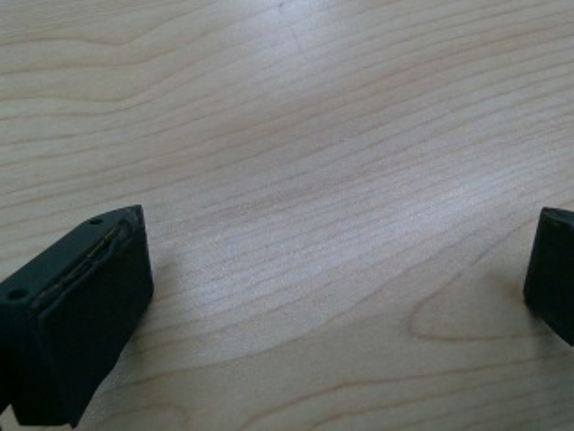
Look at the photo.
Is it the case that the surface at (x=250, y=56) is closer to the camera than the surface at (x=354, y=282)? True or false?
false

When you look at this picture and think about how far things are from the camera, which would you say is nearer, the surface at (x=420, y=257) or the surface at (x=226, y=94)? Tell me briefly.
The surface at (x=420, y=257) sits closer.

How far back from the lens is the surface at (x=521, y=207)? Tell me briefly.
Around 0.103 meters.

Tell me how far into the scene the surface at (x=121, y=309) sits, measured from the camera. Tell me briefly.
Close to 0.073 meters.

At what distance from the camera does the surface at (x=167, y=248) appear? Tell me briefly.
Looks like 0.101 meters.

